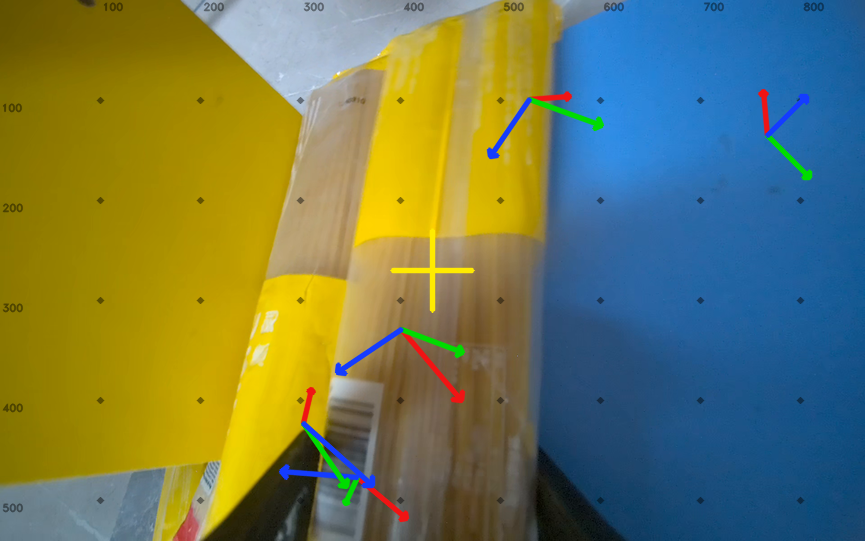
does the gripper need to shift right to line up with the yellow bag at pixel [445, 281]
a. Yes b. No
a
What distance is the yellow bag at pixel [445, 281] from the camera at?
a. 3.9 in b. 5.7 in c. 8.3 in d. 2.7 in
a
